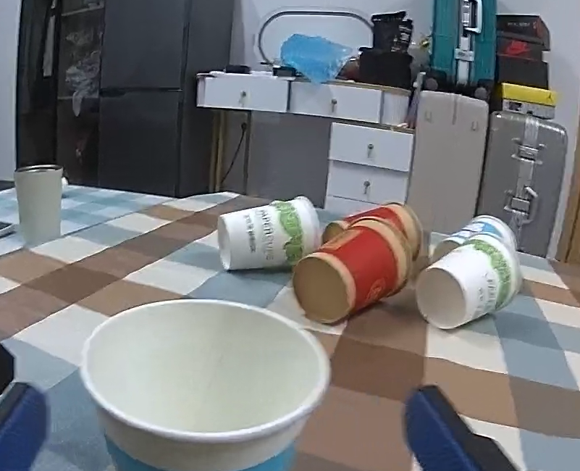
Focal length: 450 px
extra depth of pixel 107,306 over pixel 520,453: 115 millimetres
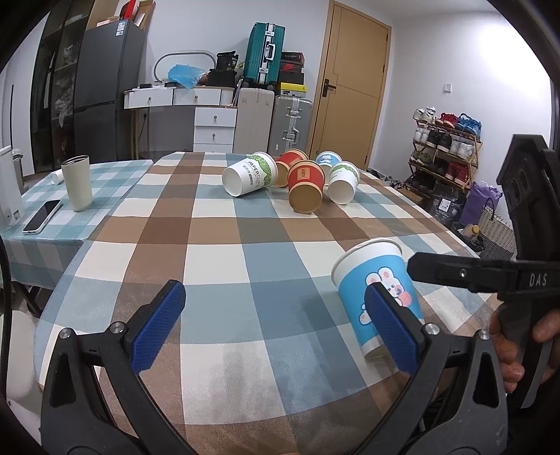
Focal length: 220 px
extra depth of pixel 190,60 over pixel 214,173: 1057 millimetres
